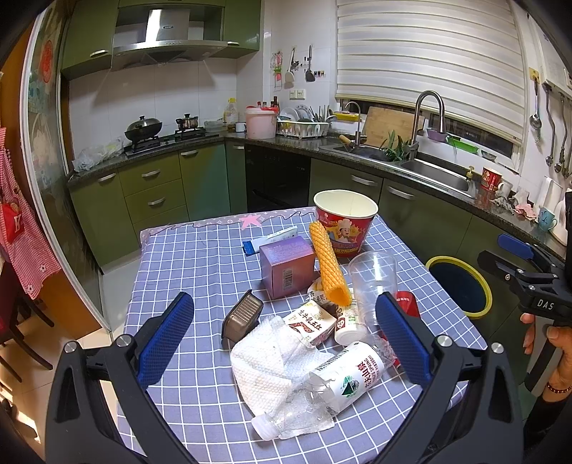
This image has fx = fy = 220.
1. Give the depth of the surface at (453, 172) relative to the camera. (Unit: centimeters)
94.2 centimeters
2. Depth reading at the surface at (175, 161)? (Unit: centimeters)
140.9 centimeters
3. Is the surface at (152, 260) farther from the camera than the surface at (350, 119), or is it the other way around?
the surface at (350, 119)
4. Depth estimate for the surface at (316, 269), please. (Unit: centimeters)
42.3 centimeters
